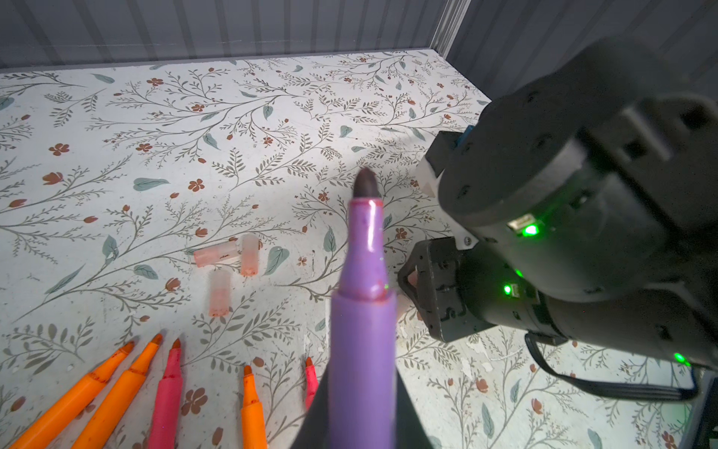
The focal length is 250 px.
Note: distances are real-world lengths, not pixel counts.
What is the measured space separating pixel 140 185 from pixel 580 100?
1.173 ft

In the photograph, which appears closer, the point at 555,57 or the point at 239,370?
the point at 239,370

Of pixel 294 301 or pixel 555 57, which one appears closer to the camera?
pixel 294 301

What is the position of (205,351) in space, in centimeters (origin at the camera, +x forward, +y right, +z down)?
(20.5, -12.6, 9.7)

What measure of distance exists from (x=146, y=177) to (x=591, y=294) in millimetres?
374

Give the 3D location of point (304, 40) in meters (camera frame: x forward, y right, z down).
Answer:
(0.512, -0.112, -0.348)

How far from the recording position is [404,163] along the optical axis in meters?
0.384

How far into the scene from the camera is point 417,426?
67 millimetres

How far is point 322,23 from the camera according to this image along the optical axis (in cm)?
50.6

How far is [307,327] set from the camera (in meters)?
0.232

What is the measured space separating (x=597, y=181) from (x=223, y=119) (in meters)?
0.397

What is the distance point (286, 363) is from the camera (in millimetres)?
213

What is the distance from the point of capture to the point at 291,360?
216 millimetres

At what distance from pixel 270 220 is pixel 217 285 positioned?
8.4cm

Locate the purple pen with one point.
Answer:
(363, 311)

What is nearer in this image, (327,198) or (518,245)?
(518,245)

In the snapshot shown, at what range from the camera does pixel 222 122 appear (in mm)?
344

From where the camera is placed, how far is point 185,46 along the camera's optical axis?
1.372 ft

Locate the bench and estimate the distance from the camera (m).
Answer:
(116, 116), 0.309 m
